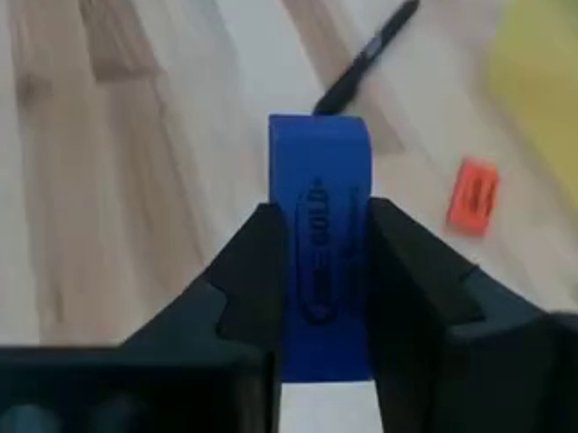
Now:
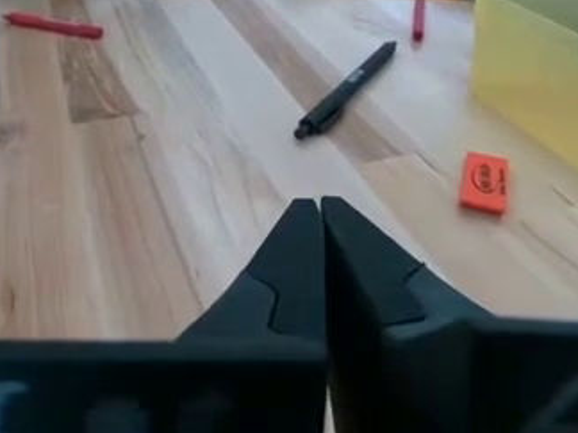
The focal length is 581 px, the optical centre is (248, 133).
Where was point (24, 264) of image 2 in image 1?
[65, 259]
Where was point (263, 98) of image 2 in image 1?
[282, 63]
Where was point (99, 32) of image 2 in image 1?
out of view
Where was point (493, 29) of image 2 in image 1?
[520, 31]
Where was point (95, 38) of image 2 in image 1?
out of view
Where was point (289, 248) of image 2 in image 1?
on the gripper
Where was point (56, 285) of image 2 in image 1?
[95, 284]
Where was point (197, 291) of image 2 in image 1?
hidden
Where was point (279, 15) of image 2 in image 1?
out of view
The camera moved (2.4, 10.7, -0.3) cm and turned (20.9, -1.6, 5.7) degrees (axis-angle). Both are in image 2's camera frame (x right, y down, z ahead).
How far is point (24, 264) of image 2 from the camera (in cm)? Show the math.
In image 1: (65, 259)
Lens distortion: small
With the camera's turn undone = (65, 259) rotated by (-20.9, 1.6, -5.7) degrees = (80, 531)
Shift in y = 531 − 264 = 267 px
Pixels from centre = 531 − 133 = 398 px
Depth = (focal length × move down − pixels from centre × move ahead) / shift = (581 × 10.7 − 398 × (-0.3)) / 267 = (6216.7 − (-119.4)) / 267 = 6336.1 / 267 = 23.7 cm
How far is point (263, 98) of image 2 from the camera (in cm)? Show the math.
In image 1: (282, 63)
Lens distortion: small
With the camera's turn undone = (282, 63) rotated by (-20.9, 1.6, -5.7) degrees = (303, 274)
Shift in y = 274 − 98 = 176 px
Pixels from centre = 274 − 133 = 141 px
Depth = (focal length × move down − pixels from centre × move ahead) / shift = (581 × 10.7 − 141 × (-0.3)) / 176 = (6216.7 − (-42.3)) / 176 = 6259 / 176 = 35.6 cm
